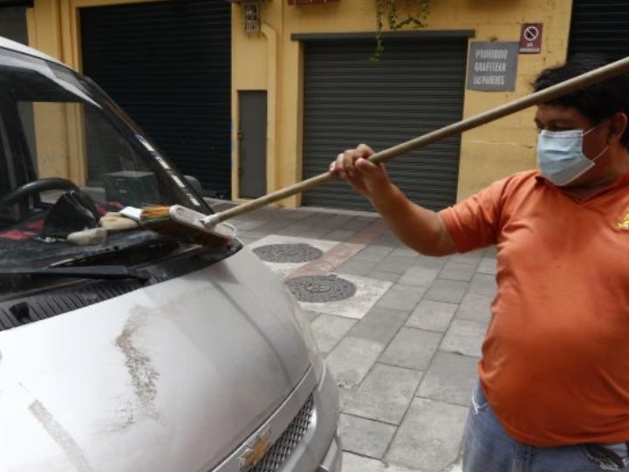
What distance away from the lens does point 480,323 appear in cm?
493

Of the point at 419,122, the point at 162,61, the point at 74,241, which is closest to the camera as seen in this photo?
the point at 74,241

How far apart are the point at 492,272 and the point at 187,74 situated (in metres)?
7.07

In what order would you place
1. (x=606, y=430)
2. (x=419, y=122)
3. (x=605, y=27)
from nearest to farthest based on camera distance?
(x=606, y=430) → (x=605, y=27) → (x=419, y=122)

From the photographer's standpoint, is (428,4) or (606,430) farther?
(428,4)

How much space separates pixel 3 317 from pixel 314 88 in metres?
8.74

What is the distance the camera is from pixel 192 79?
34.9 ft

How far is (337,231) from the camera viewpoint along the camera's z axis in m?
8.40

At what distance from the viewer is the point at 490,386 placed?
174cm

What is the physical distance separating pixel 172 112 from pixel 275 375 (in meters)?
9.97

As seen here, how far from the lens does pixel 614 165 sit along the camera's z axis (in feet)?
5.30

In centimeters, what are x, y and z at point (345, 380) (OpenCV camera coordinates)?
(22, 100, 384)

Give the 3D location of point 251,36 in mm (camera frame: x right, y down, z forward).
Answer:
(-1085, -3456, 9671)

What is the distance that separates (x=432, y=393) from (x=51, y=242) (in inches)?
104

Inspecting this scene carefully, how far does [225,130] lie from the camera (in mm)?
10522

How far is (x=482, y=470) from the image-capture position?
181 centimetres

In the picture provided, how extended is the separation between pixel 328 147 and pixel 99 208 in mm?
7798

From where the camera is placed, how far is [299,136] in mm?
9830

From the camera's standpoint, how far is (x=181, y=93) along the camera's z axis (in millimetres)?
10810

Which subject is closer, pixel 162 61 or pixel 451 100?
pixel 451 100

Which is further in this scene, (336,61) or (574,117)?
(336,61)

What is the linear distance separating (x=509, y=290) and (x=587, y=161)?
1.44ft

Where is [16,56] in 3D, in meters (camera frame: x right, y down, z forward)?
(-1.19, -0.72, 2.26)
